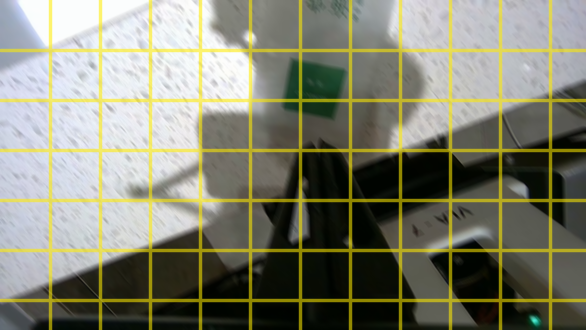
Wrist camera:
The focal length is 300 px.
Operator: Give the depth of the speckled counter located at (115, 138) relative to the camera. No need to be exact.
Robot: 173 mm
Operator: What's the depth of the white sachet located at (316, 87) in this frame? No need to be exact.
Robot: 160 mm
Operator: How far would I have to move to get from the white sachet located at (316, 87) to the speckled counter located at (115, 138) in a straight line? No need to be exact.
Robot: 120 mm
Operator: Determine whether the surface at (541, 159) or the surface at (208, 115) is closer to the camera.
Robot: The surface at (208, 115)
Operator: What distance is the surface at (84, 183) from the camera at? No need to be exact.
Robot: 183 mm
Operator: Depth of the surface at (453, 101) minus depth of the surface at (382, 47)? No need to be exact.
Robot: 29 mm
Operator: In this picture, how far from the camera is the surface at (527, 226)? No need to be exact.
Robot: 258 mm
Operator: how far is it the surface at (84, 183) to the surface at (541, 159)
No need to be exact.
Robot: 416 mm
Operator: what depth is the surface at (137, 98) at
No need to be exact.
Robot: 165 mm
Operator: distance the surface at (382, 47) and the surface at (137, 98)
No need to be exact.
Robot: 135 mm
